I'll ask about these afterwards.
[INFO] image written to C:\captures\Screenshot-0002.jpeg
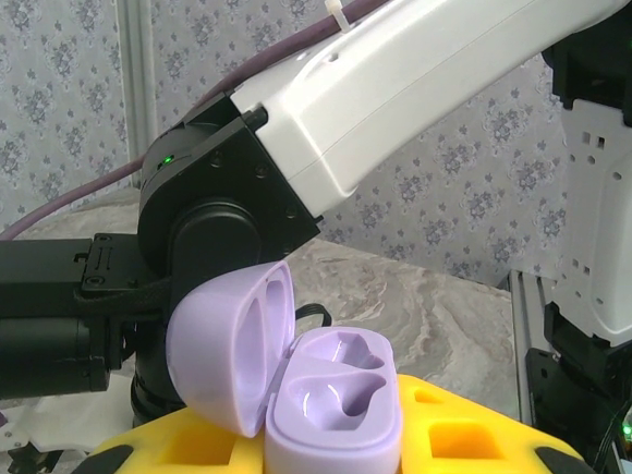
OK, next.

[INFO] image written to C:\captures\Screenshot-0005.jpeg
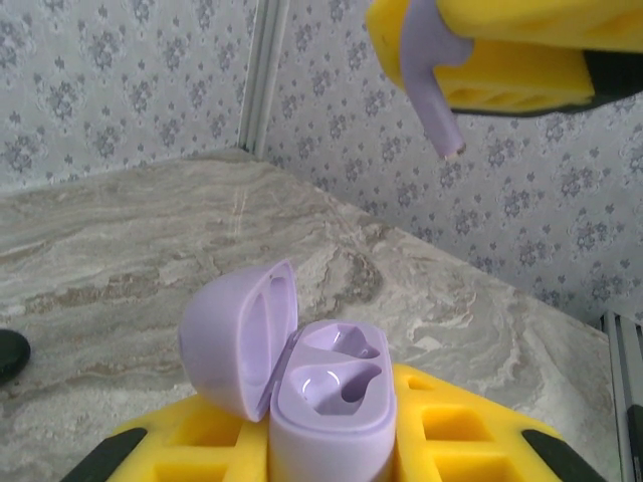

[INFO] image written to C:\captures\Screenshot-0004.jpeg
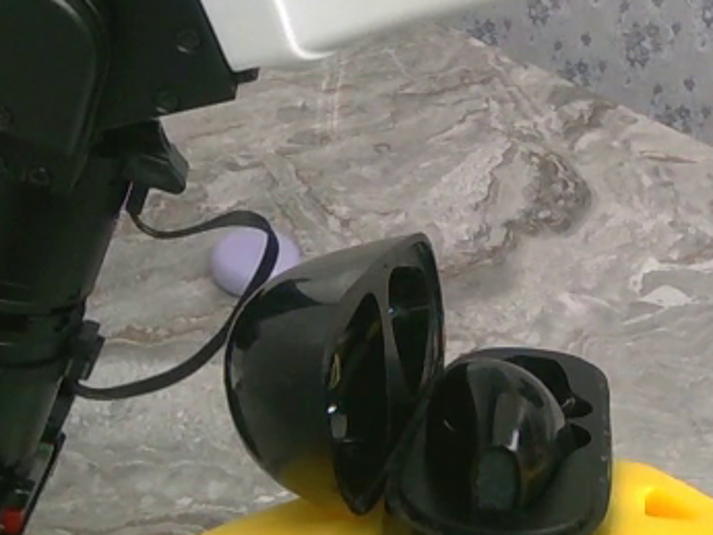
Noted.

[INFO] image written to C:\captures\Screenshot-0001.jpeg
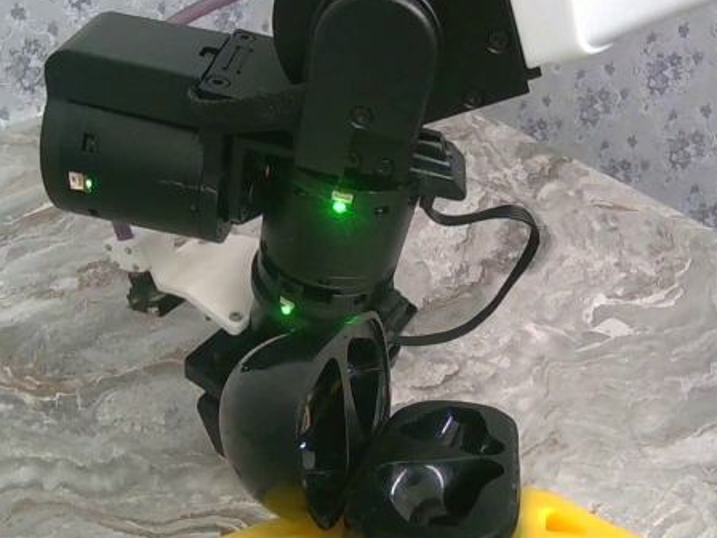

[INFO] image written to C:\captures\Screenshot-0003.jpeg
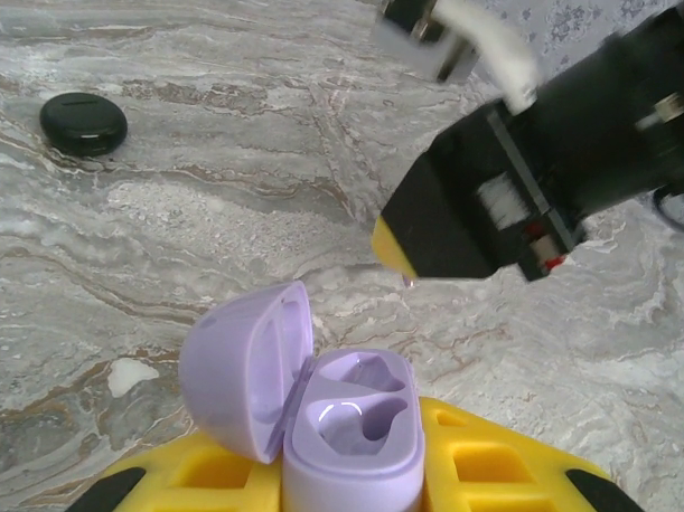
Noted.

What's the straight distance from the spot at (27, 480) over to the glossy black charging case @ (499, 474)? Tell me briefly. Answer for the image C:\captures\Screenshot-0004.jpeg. About 23.4 cm apart.
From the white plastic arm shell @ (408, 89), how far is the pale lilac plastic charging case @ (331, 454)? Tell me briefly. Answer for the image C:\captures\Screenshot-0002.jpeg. Just about 16.1 cm.
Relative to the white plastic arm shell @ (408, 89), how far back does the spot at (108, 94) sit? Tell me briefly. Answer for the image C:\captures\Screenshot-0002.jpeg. My estimate is 59.6 cm.
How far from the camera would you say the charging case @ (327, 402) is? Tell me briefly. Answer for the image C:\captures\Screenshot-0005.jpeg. About 7.1 cm from the camera.
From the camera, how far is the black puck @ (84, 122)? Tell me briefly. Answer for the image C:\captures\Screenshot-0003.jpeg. Its depth is about 27.8 cm.
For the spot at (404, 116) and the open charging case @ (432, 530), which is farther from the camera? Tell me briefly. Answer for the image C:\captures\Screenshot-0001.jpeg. The spot at (404, 116), I'd say.
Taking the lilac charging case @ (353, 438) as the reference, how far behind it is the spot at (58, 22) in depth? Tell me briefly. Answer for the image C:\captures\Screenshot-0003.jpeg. The spot at (58, 22) is farther by 29.2 cm.
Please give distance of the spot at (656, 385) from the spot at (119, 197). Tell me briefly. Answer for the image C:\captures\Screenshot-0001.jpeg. Around 38.7 cm, point to point.
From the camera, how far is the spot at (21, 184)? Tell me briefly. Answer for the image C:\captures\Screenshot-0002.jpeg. The depth is 66.1 cm.
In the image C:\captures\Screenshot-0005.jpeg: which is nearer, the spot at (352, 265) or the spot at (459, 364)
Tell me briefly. Looks like the spot at (459, 364).
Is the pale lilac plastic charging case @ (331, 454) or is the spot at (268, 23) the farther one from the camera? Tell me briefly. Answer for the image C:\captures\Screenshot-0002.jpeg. The more distant is the spot at (268, 23).
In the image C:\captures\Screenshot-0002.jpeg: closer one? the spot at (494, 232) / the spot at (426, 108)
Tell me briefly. It looks like the spot at (426, 108) is nearer.
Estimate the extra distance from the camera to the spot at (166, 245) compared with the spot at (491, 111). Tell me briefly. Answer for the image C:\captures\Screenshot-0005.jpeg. Just about 35.7 cm.
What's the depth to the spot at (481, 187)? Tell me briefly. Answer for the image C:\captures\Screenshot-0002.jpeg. 68.1 cm.
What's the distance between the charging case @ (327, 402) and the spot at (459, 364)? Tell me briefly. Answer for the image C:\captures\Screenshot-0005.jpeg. I'd say 39.8 cm.
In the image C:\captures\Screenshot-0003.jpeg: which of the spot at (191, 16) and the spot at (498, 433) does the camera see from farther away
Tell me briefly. The spot at (191, 16).
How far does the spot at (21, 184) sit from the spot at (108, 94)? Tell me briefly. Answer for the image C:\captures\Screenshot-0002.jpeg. ~22.6 cm
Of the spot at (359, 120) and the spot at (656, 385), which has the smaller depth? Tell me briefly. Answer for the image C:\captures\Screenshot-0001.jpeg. It's the spot at (359, 120).
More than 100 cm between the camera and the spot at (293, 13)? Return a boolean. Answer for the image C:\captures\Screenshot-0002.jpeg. false
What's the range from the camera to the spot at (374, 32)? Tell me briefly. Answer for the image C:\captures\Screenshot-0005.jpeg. I'd say 8.1 cm.
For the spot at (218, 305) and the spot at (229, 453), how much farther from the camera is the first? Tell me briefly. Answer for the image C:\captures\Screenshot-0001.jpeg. The spot at (218, 305) is farther by 21.9 cm.
